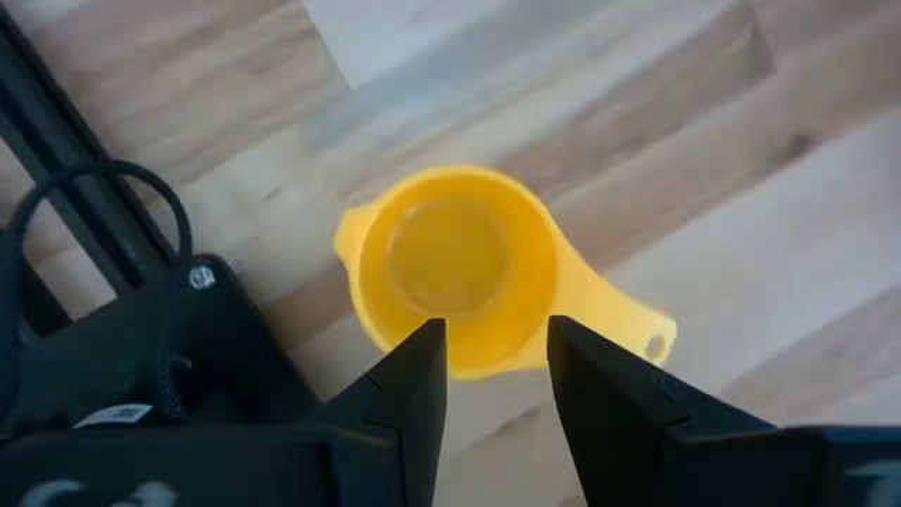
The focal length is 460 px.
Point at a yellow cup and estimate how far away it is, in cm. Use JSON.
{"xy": [458, 268], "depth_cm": 21.3}
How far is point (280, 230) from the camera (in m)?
0.206
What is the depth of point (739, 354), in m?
0.240
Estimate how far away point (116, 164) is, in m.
0.184
